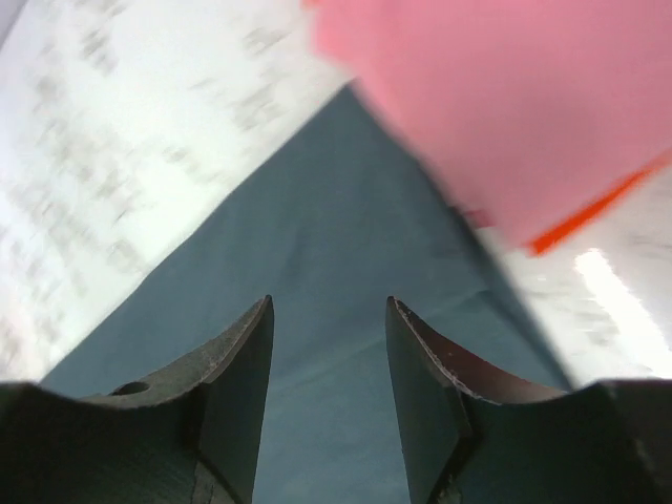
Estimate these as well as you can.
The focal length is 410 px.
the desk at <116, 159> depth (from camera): 0.345 m
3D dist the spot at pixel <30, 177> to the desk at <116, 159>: 0.133 m
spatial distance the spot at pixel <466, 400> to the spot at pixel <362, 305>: 0.186 m
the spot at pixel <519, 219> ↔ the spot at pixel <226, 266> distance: 0.209 m
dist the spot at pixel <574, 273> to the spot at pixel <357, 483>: 0.181 m
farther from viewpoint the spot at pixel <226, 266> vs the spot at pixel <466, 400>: The spot at pixel <226, 266>
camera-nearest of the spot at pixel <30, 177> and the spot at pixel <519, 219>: The spot at pixel <519, 219>
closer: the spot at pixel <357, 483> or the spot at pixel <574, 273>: The spot at pixel <574, 273>
